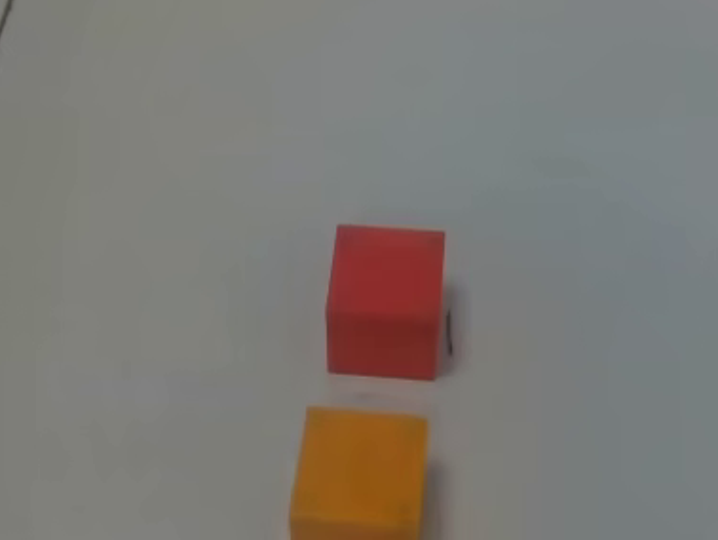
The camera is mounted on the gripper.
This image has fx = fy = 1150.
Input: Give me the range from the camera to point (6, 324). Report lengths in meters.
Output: 0.45 meters.
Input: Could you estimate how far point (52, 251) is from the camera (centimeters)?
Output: 47 centimeters.
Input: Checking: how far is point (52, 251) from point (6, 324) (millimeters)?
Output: 39 millimeters.
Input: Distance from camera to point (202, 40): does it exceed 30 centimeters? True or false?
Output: True.
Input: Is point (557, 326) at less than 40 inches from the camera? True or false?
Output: True.
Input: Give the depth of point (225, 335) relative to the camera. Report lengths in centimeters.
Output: 45 centimeters.
